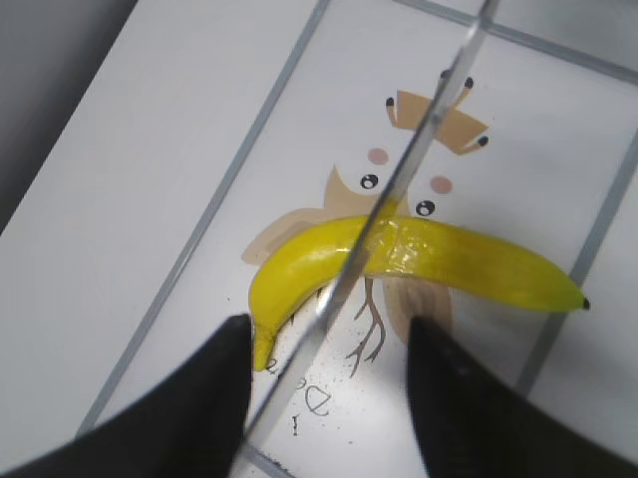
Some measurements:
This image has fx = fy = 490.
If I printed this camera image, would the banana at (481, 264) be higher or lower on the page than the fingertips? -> Higher
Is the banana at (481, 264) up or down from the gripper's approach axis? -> Down
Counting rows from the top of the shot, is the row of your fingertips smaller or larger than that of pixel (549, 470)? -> Smaller
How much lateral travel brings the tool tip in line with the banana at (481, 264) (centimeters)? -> Right by 8.2 cm
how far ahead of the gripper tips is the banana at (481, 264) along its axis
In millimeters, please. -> Approx. 135 mm
